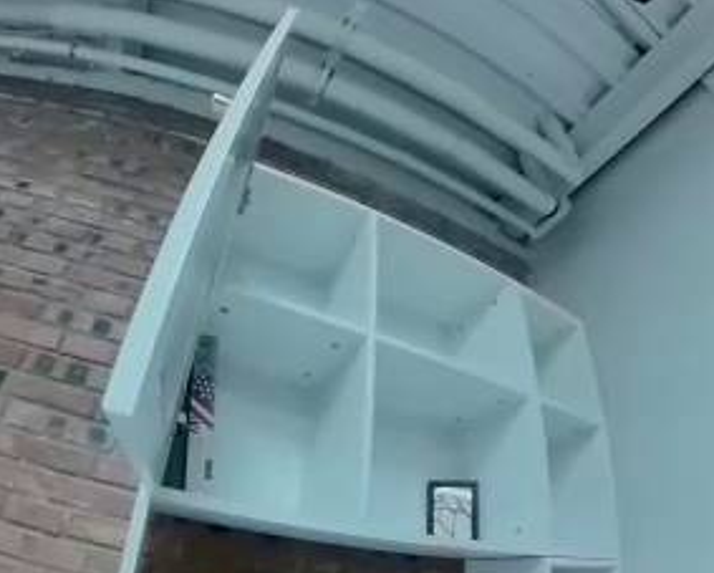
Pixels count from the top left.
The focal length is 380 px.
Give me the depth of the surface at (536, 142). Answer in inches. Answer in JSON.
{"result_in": 53.9}
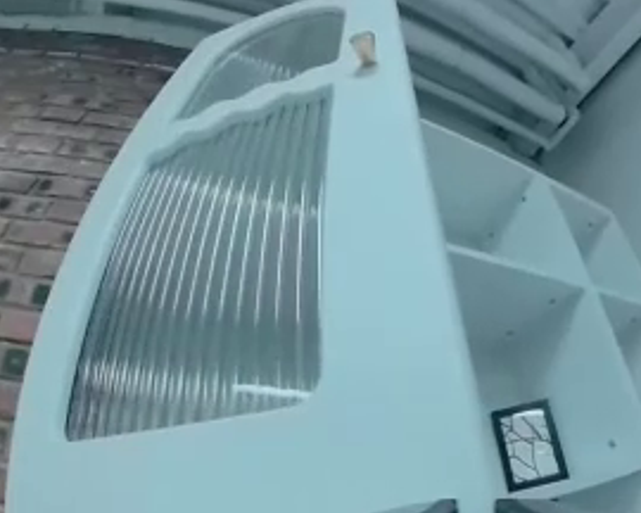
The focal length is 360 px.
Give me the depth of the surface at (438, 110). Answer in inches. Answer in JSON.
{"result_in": 55.3}
